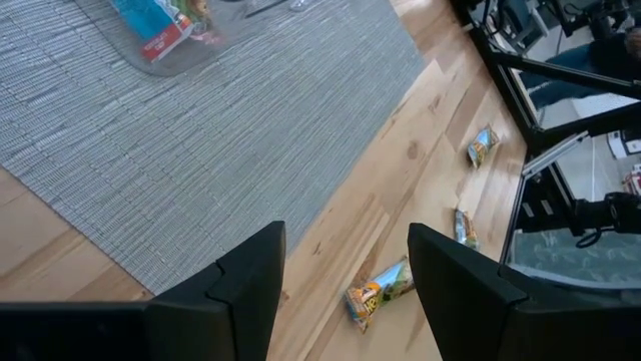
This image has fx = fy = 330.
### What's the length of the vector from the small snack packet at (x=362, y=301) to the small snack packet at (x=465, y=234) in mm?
About 220 mm apart.

